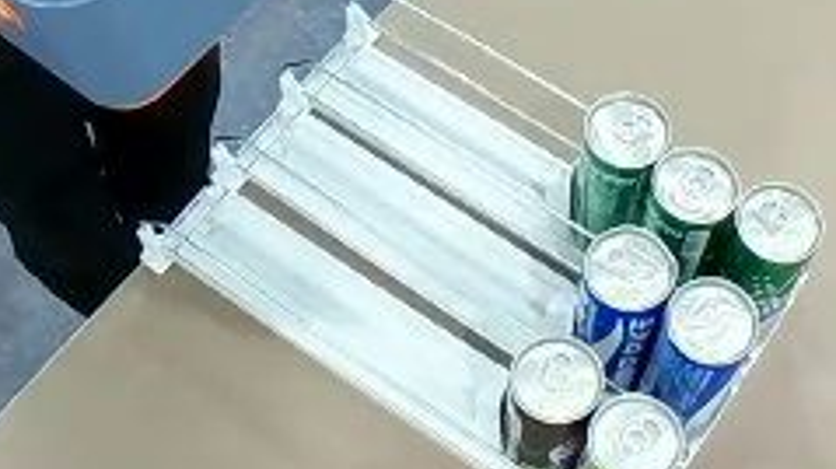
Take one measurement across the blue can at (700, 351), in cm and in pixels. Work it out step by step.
True size ≈ 4.6 cm
Endpoints: (662, 332), (737, 370)
Size in the image = sqrt((737 - 662)^2 + (370 - 332)^2) = 84 px
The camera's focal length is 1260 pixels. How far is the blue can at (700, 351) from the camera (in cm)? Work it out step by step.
Depth = focal length * true size / size in the image = 1260 * 4.6 / 84 = 69.0 cm
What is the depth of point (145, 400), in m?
0.806
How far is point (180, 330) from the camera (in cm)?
82.8
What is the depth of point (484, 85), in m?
0.912
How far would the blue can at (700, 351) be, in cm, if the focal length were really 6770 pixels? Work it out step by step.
Depth = focal length * true size / size in the image = 6770 * 4.6 / 84 = 370.7 cm
